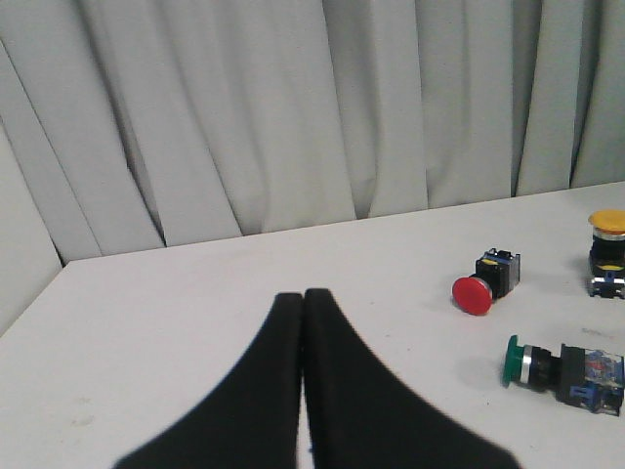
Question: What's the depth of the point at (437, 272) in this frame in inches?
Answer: 21.1 inches.

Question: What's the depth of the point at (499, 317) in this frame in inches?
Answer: 17.8 inches.

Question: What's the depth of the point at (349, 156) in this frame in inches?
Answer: 25.6 inches.

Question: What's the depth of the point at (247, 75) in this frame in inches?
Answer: 23.1 inches.

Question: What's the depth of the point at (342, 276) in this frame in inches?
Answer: 22.0 inches.

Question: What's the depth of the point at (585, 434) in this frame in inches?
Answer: 13.0 inches.

